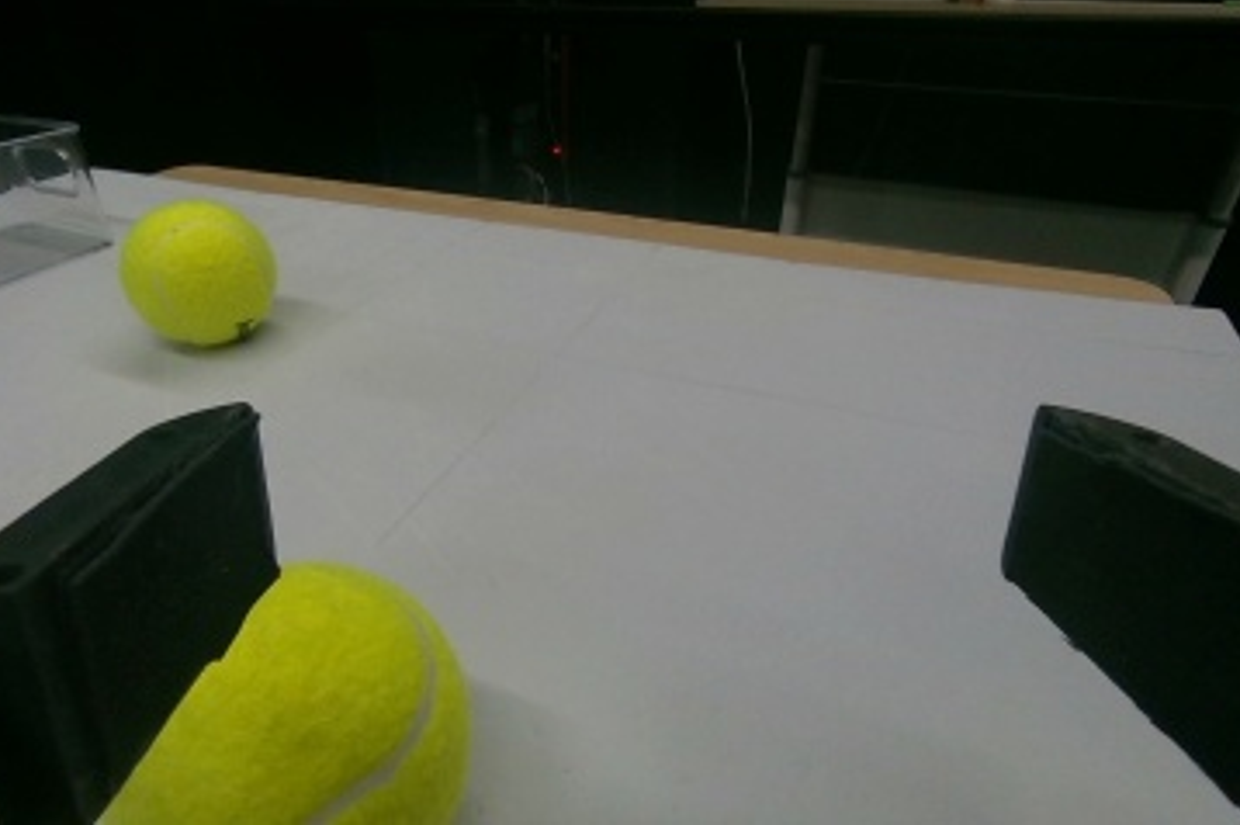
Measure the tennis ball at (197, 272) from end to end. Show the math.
Physical size ≈ 6.2 cm
Opposite edges: (197, 202), (197, 344)
Apparent size = 344 - 202 = 142 px
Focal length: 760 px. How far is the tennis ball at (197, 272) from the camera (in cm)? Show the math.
Distance from the camera = focal length · physical size / apparent size = 760 · 6.2 / 142 = 33.2 cm
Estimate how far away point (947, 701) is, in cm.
18.4
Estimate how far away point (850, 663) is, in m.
0.194
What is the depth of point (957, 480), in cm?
25.6
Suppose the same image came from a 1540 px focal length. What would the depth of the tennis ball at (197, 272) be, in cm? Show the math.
Distance from the camera = focal length · physical size / apparent size = 1540 · 6.2 / 142 = 67.2 cm
